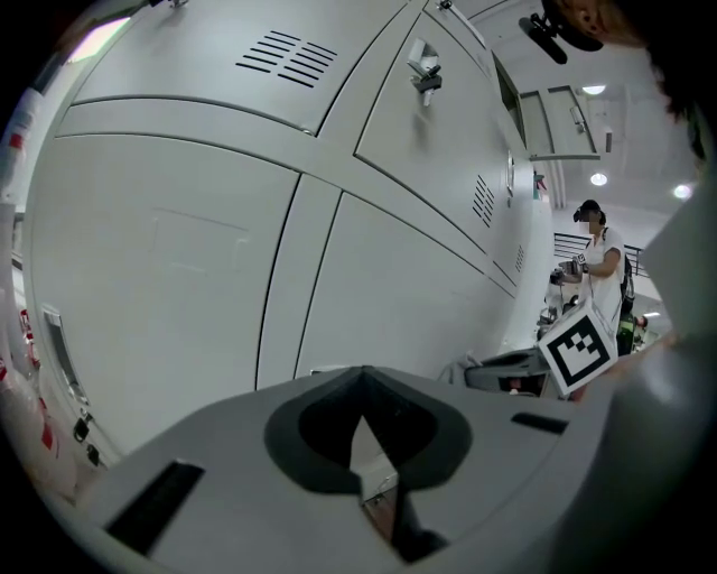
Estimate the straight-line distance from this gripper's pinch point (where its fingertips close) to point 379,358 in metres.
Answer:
0.06

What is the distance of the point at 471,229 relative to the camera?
201 mm

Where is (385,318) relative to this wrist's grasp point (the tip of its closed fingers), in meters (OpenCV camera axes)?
(0.017, -0.022, 0.049)

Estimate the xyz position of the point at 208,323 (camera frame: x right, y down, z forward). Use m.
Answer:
(-0.100, 0.025, 0.088)

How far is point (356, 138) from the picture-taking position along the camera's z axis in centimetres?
10.7

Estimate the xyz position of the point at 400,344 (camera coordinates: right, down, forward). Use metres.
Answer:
(0.045, 0.065, 0.179)

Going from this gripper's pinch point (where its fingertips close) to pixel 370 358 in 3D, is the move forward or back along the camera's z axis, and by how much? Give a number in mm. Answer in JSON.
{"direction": "forward", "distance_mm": 52}

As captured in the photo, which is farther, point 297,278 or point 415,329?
point 415,329

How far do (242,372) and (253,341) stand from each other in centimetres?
2.9

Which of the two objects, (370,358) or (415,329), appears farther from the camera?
(415,329)

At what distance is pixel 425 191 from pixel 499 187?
0.735ft

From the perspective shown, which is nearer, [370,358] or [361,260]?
[361,260]

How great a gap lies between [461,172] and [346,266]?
7.59 inches

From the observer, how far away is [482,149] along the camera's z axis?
188mm

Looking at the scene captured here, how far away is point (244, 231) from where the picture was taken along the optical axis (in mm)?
90

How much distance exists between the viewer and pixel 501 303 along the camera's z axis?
332 mm

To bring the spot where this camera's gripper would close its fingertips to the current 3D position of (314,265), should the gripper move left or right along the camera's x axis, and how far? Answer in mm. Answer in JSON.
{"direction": "left", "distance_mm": 40}

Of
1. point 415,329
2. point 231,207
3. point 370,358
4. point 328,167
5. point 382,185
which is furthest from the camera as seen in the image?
point 415,329

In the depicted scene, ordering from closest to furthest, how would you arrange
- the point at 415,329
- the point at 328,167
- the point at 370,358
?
the point at 328,167 → the point at 370,358 → the point at 415,329

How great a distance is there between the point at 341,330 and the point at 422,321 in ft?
0.34

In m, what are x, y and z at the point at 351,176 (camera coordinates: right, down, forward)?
(-0.006, -0.082, 0.113)

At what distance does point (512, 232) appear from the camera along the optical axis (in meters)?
0.30

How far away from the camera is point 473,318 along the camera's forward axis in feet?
0.86

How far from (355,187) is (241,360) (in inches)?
6.06

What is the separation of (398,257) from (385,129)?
11.6cm

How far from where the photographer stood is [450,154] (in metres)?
0.16

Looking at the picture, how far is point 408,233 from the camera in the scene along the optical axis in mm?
150
